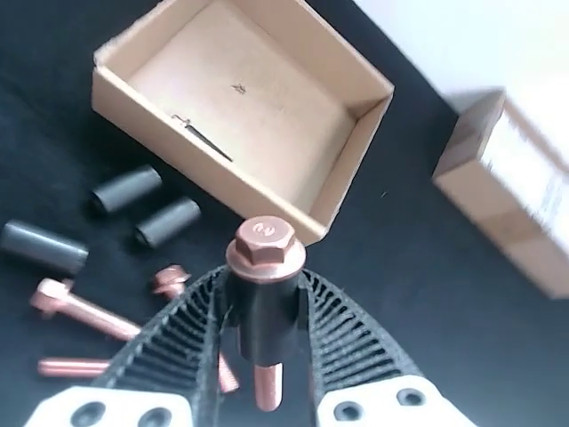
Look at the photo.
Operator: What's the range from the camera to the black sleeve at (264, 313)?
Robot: Maybe 0.119m.
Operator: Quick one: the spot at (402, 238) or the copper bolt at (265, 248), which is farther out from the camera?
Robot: I'd go with the spot at (402, 238).
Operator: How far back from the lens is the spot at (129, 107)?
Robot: Depth: 0.225m.
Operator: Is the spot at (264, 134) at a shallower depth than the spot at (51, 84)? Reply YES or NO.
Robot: NO.
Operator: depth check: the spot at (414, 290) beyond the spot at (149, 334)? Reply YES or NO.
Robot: YES.
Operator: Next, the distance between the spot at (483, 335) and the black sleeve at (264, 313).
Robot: Estimated: 0.313m.
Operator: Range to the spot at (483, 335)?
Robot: Approximately 0.359m.
